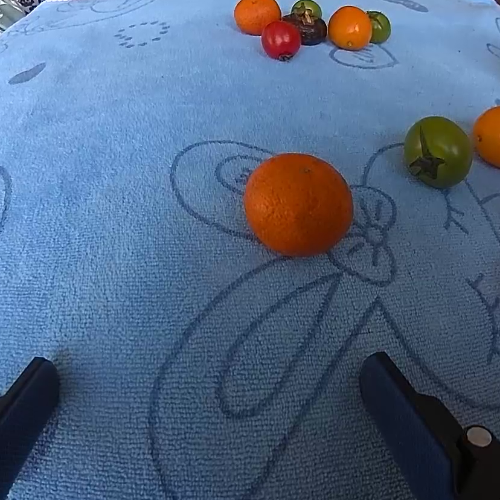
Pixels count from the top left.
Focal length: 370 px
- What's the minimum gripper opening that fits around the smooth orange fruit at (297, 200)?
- About 1.5 in.
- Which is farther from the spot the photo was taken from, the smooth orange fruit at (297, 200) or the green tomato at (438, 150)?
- The green tomato.
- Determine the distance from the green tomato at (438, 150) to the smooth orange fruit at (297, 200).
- About 3.2 in.
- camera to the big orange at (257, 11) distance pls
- About 10.1 in.
